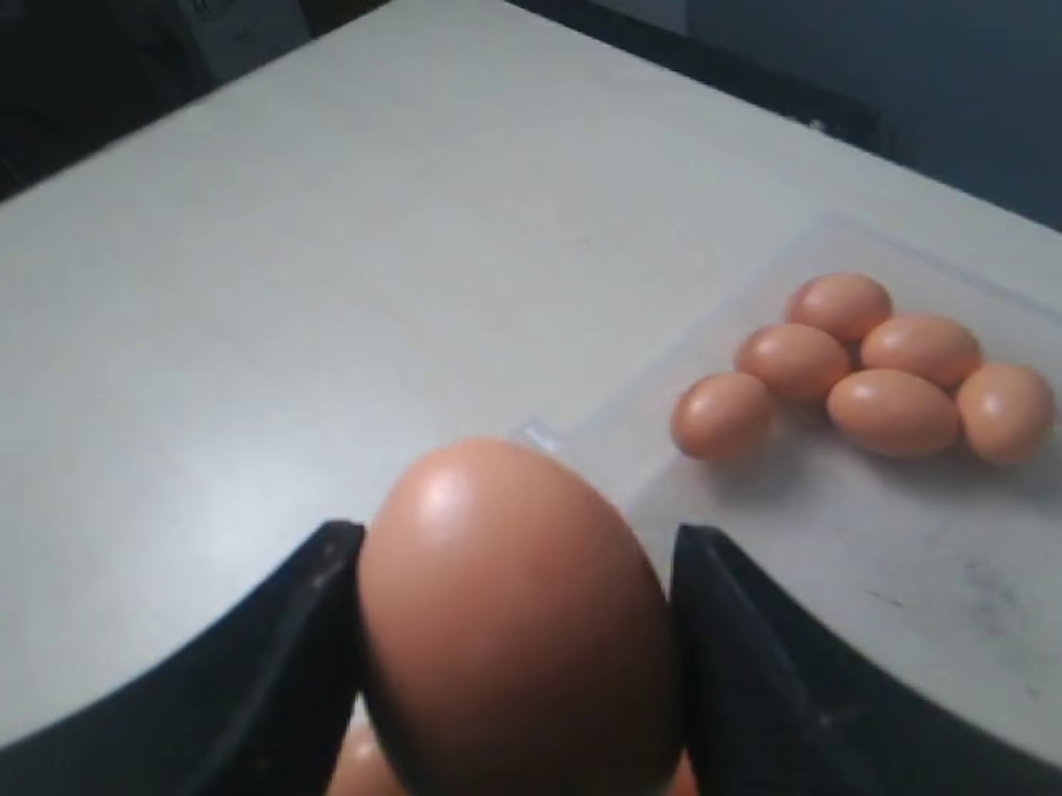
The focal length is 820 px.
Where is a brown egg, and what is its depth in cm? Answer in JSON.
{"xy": [521, 659], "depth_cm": 9.4}
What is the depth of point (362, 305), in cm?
55.6
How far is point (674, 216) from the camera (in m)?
0.574
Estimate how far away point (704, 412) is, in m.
0.398
